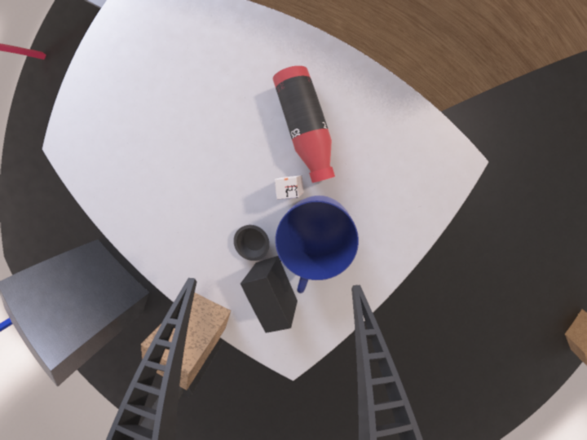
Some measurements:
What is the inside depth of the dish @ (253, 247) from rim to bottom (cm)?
Approx. 1.4 centimetres

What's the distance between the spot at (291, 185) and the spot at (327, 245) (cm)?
Approx. 11.0 centimetres

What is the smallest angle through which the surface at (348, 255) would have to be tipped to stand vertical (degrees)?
Approx. 1 deg

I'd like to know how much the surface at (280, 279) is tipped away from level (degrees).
Approx. 90 deg

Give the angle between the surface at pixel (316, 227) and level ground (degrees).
Approx. 0 deg

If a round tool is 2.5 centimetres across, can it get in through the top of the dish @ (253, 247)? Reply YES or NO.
YES

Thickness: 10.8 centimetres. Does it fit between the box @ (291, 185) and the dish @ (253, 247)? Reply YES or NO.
NO

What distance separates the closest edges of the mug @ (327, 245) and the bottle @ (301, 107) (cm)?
Approx. 1.7 centimetres

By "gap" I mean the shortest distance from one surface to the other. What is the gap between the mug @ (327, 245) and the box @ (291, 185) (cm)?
Approx. 0.6 centimetres

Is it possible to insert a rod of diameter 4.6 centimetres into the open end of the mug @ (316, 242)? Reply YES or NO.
YES

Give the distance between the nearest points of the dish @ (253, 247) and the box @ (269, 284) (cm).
Approx. 0.7 centimetres

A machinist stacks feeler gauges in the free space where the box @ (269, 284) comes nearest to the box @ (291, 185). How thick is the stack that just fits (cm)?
Approx. 9.1 centimetres

